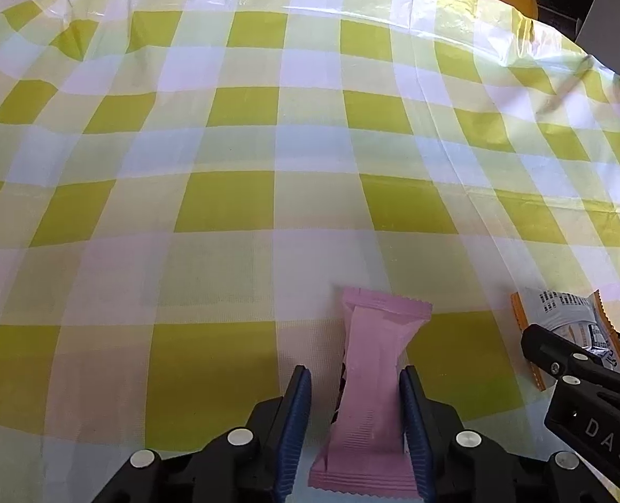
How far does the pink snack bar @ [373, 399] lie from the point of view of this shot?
Approximately 0.104 metres.
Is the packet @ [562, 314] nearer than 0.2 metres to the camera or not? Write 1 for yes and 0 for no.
1
